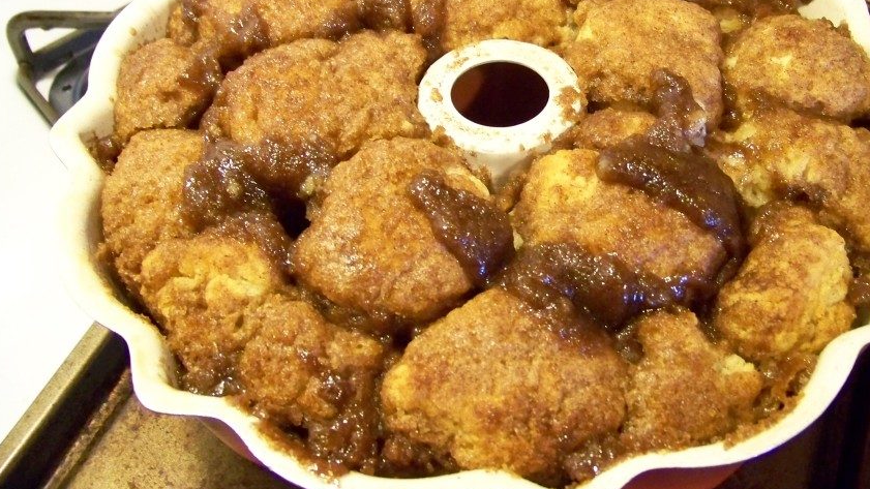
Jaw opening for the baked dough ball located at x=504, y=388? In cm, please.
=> ~6.6 cm
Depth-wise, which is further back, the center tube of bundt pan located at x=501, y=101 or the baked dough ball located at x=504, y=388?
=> the center tube of bundt pan
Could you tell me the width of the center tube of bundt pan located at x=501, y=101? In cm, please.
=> ~5.2 cm
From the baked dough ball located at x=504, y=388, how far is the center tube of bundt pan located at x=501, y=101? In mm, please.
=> ~114 mm
